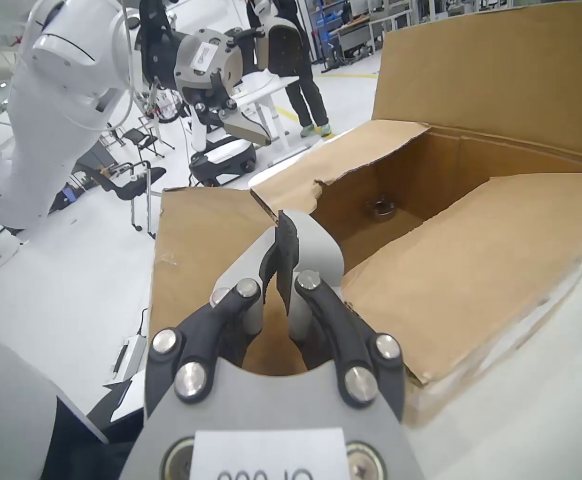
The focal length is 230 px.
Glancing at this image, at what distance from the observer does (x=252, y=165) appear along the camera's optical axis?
226.5 centimetres

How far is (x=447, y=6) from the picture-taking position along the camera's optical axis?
3465mm

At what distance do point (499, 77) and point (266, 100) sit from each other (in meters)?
2.177

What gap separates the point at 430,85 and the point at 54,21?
42.7cm

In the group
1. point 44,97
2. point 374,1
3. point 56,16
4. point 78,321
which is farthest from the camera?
point 374,1

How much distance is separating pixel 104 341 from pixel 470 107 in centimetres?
190.4

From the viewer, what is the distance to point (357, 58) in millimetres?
4589

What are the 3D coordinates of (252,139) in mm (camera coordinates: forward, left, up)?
(221, 40, 100)

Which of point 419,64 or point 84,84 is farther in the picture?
point 419,64

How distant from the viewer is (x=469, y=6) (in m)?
3.403

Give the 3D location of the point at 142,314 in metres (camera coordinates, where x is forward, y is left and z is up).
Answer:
(1.339, 0.911, -0.458)

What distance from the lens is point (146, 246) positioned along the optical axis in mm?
1922

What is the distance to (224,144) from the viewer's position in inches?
86.11

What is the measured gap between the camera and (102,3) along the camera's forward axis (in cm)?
19.6

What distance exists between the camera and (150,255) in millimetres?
1802

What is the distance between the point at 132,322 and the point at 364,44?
625.2 cm

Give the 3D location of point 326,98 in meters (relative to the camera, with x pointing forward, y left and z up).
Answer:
(3.369, -0.534, 2.174)

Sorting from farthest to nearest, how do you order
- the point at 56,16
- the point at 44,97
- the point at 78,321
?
the point at 78,321 → the point at 44,97 → the point at 56,16

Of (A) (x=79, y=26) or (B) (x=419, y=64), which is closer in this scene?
(A) (x=79, y=26)

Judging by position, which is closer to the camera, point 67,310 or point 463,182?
point 463,182

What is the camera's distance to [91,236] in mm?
2450

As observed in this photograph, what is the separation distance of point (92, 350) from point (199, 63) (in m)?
1.796

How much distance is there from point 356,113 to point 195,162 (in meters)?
1.848
